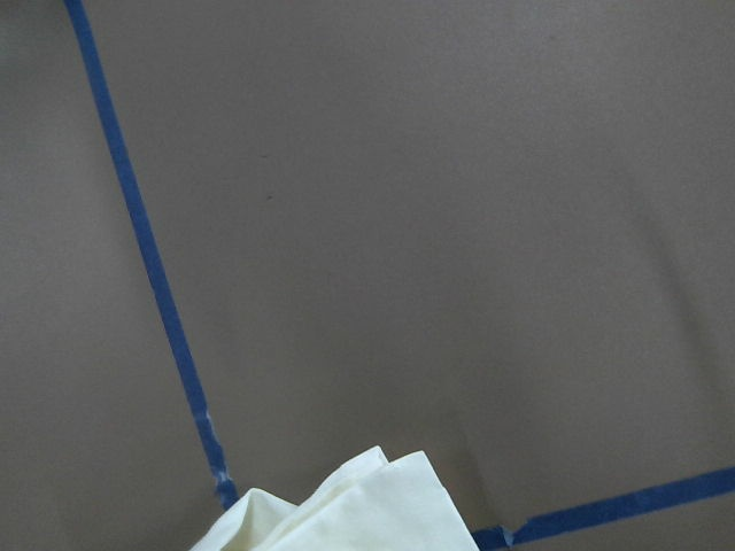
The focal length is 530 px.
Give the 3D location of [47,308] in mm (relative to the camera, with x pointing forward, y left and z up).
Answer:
(303, 183, -20)

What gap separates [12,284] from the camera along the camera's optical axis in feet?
1.01

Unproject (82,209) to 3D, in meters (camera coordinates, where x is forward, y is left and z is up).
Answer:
(0.299, 0.162, 0.036)

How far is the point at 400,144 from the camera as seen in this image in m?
0.26

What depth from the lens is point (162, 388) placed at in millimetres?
284

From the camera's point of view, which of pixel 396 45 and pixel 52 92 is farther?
pixel 52 92

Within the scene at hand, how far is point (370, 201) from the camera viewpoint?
25.8 centimetres

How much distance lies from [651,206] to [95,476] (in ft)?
1.03

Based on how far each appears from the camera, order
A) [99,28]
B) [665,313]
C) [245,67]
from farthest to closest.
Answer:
[99,28] → [245,67] → [665,313]

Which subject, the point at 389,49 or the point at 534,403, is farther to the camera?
the point at 389,49

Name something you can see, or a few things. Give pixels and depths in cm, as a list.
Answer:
- shirt (346, 510): 24.3 cm

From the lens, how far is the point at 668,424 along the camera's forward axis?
0.22 m

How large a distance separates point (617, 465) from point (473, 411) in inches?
2.51

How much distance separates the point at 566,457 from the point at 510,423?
0.03m

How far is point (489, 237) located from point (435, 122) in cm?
6.0

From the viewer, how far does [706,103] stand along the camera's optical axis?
223 millimetres

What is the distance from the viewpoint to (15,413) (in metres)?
0.31

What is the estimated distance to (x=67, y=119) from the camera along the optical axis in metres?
0.30
